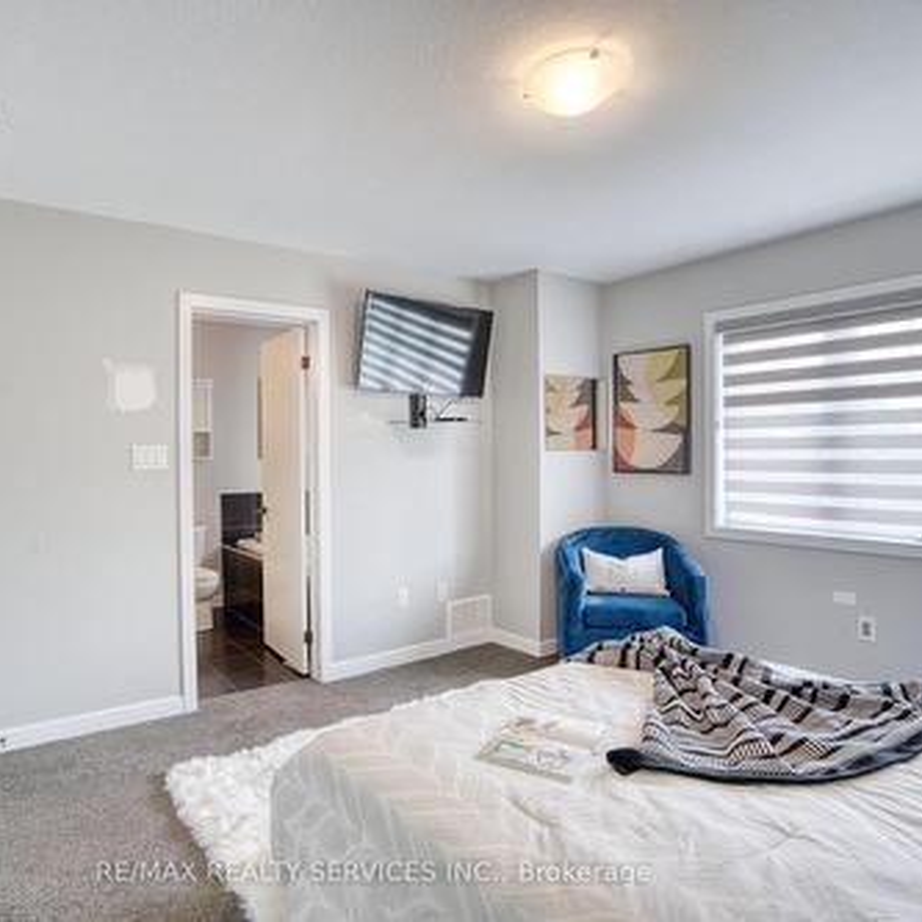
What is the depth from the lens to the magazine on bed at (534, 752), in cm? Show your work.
Opposite edges: (482, 746), (599, 765)
True size parallel to the image plane ~ 28.4 cm
Size in pixels = sqrt((599 - 482)**2 + (765 - 746)**2) = 119 px
Focal length ~ 620 px
Depth = focal length * true size / size in pixels = 620 * 28.4 / 119 = 148.0 cm
